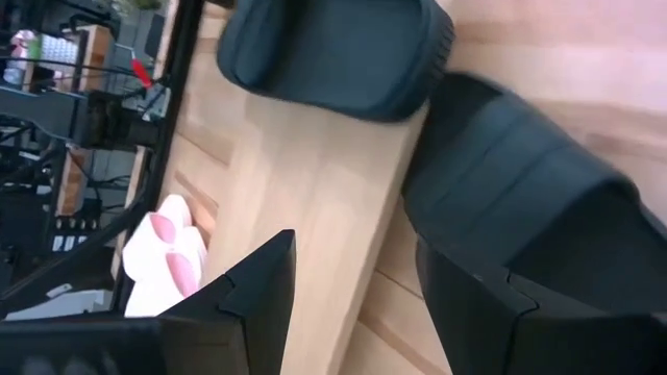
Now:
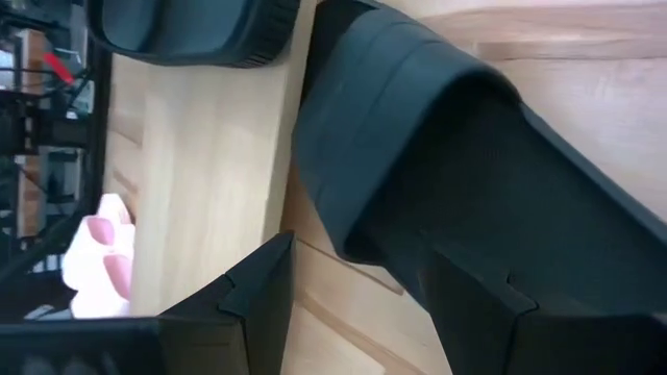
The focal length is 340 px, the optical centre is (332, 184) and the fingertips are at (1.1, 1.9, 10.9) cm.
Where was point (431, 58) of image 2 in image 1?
[571, 161]
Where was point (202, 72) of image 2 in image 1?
[309, 111]
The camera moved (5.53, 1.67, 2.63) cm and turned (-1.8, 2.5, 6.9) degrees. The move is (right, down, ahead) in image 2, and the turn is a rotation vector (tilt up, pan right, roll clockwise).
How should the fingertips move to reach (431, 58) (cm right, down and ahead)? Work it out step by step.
Match in image 1: (571, 161)
Lens distortion: small
Corrected for the turn = (571, 161) rotated by (1.8, -2.5, -6.9) degrees = (545, 124)
Disparity in x = 545 - 431 = 114 px
Pixels from centre = 545 - 332 = 213 px
Depth = (focal length × move right - pixels from centre × move ahead) / disparity = (340 × 5.53 - 213 × 2.63) / 114 = (1880.2 - 560.19) / 114 = 1320.01 / 114 = 11.6 cm
Right of the camera = (x - centre x) × depth / focal length = (431 - 332) × 11.6 / 340 = 3.4 cm
Down from the camera = (y - centre y) × depth / focal length = (58 - 184) × 11.6 / 340 = -4.3 cm
From the fingertips = (right, down, depth) - fingertips = (3.4, -4.3, 11.6) - (1.1, 1.9, 10.9) = (2.3, -6.2, 0.7) cm
Between the fingers? no
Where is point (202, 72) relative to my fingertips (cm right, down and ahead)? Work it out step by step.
Match in image 1: (309, 111)
Lens distortion: small
Corrected for the turn = (309, 111) rotated by (1.8, -2.5, -6.9) degrees = (284, 104)
Disparity in x = 284 - 202 = 82 px
Pixels from centre = 284 - 332 = -48 px
Depth = (focal length × move right - pixels from centre × move ahead) / disparity = (340 × 5.53 - (-48) × 2.63) / 82 = (1880.2 - (-126.24)) / 82 = 2006.44 / 82 = 24.5 cm
Right of the camera = (x - centre x) × depth / focal length = (202 - 332) × 24.5 / 340 = -9.4 cm
Down from the camera = (y - centre y) × depth / focal length = (72 - 184) × 24.5 / 340 = -8.1 cm
From the fingertips = (right, down, depth) - fingertips = (-9.4, -8.1, 24.5) - (1.1, 1.9, 10.9) = (-10.5, -10.0, 13.6) cm
Between the fingers? no
